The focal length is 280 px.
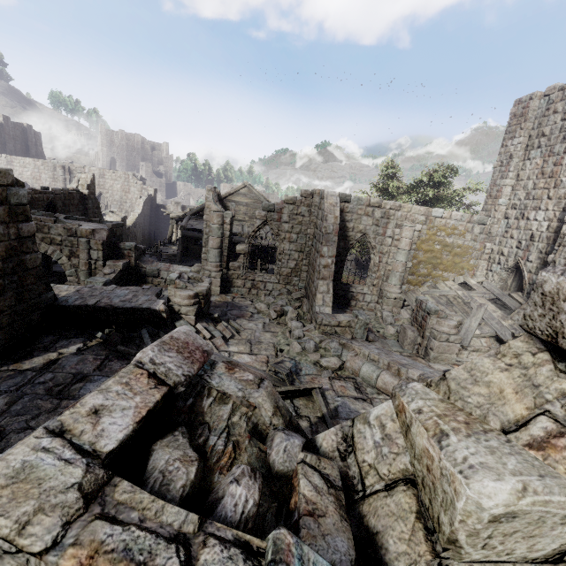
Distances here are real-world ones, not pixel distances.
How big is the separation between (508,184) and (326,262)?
431 inches

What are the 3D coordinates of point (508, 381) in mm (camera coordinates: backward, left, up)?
(-1718, -1366, -599)

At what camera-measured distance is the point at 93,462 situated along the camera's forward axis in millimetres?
982

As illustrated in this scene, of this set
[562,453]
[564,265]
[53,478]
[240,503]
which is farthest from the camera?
[564,265]

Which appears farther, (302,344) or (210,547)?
(302,344)

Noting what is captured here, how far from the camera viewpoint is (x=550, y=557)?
136cm

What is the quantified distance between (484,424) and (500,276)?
55.5 ft

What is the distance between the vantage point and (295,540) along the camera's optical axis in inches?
38.3

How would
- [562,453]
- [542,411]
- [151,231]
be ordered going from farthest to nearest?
1. [151,231]
2. [542,411]
3. [562,453]

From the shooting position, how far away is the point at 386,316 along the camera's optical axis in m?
14.1

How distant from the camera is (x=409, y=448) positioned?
168 cm

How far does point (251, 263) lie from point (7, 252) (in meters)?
16.5

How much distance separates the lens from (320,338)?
1057cm

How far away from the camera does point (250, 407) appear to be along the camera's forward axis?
1765mm

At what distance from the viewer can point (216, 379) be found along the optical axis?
5.84 feet

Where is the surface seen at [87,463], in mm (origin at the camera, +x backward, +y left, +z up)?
(-968, 670, -618)

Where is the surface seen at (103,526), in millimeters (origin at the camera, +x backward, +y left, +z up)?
(-836, 529, -720)

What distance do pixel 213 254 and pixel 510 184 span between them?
15.8 metres

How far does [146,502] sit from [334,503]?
0.90 m

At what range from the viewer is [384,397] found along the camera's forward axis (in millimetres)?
8539

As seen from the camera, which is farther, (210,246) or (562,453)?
(210,246)

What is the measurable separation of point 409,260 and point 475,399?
1514 centimetres

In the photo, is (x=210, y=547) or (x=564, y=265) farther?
(x=564, y=265)
